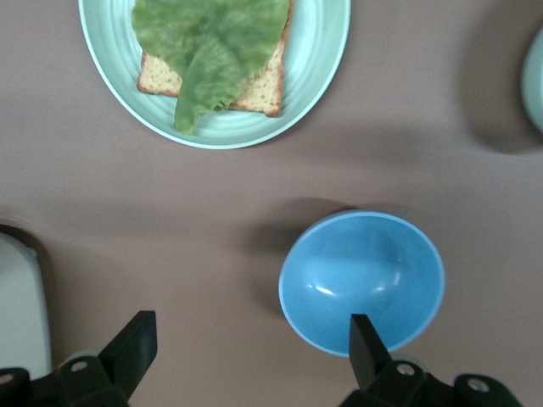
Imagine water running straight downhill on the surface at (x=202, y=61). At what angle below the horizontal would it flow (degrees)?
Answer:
5
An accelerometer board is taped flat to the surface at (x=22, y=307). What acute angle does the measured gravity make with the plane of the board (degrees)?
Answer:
2
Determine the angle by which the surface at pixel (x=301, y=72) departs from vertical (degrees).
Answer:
74
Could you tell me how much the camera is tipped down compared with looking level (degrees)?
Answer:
74
